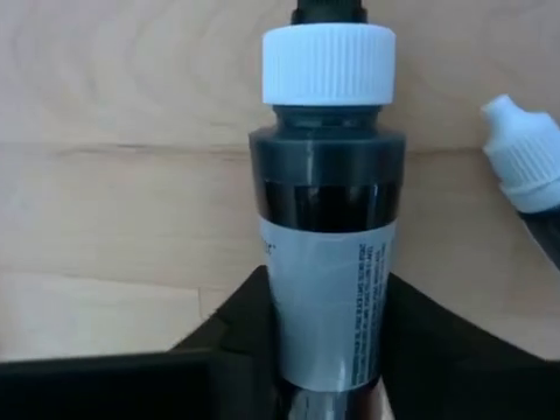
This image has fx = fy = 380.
measured depth of the spot at pixel (133, 210)	111 mm
nearer the camera, the spot at pixel (135, 82) or the spot at pixel (268, 88)	The spot at pixel (268, 88)
the spot at pixel (382, 288) z distance from camera	78 mm
proximity winner the spot at pixel (201, 187) vs the spot at pixel (27, 295)	The spot at pixel (201, 187)
